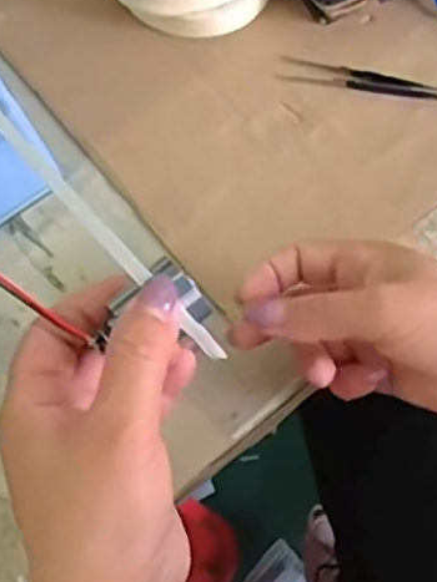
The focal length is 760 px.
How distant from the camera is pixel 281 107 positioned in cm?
46.5

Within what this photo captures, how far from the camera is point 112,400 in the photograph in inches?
9.88

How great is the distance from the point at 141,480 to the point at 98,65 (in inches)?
12.55

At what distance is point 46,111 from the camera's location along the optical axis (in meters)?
0.488

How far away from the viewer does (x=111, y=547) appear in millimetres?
239

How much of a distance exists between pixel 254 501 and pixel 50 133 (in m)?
0.728

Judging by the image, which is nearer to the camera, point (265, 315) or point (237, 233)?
point (265, 315)

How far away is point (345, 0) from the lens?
46.3cm

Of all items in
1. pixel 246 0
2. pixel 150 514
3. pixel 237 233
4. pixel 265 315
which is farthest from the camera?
pixel 246 0

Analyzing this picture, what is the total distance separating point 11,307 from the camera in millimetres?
426

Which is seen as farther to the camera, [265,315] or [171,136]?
[171,136]

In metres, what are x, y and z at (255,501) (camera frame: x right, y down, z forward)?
(0.053, 0.303, 1.075)

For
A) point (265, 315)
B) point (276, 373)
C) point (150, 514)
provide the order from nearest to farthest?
point (150, 514), point (265, 315), point (276, 373)

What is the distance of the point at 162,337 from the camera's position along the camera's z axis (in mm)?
264

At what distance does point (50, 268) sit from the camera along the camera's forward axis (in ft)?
1.436

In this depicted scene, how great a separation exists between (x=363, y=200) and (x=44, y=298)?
7.29 inches

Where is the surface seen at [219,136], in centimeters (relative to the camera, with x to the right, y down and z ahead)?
(0.1, -9.1, 46.3)

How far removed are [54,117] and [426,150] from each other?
0.737ft

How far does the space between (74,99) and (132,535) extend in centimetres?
31.6

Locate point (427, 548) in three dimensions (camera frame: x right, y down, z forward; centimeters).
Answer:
(14.5, 17.9, 50.8)

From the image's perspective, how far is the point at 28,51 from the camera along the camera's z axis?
1.666ft

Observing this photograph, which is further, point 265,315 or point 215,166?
point 215,166

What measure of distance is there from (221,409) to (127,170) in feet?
0.521
